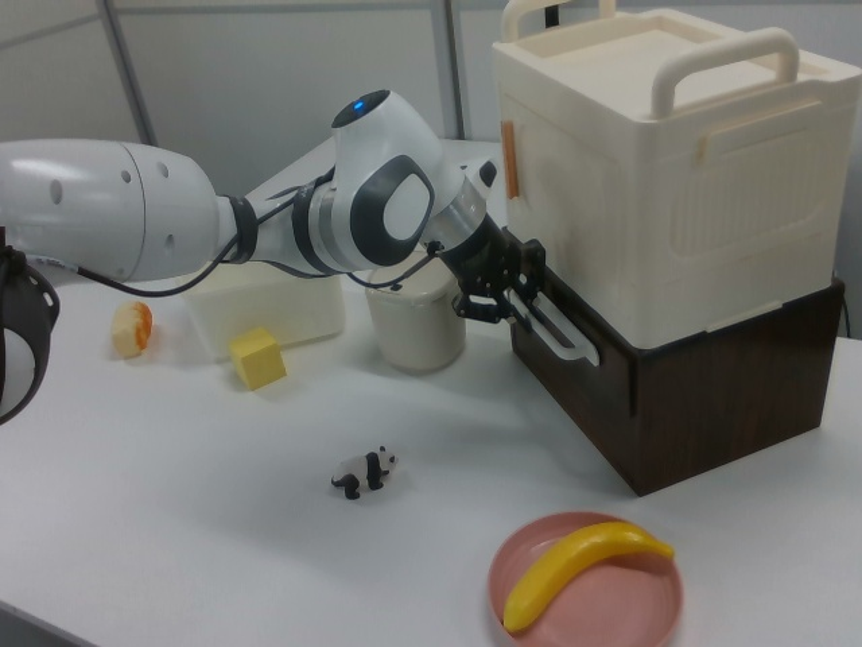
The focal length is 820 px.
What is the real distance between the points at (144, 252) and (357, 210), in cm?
22.1
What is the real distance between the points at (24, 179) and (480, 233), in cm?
47.7
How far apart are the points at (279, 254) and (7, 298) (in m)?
0.35
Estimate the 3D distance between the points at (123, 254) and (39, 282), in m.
0.07
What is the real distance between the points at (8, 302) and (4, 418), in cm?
7.6
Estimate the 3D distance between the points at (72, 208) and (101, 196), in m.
0.02
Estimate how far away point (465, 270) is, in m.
0.92
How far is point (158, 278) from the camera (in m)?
0.65
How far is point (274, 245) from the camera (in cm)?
83.5
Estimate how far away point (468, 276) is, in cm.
92.3
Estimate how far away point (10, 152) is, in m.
0.56
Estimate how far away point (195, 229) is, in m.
0.63
